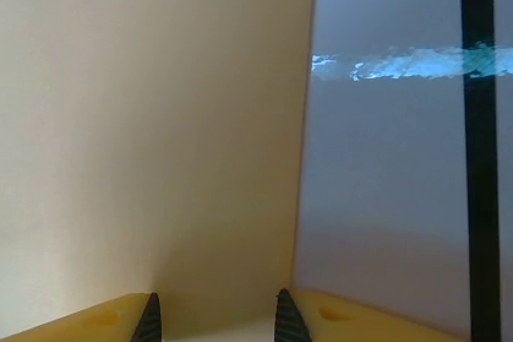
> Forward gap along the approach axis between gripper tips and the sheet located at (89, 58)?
52 millimeters.
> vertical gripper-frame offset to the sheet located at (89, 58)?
Up 35 millimeters.
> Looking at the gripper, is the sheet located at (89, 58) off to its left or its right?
Left.
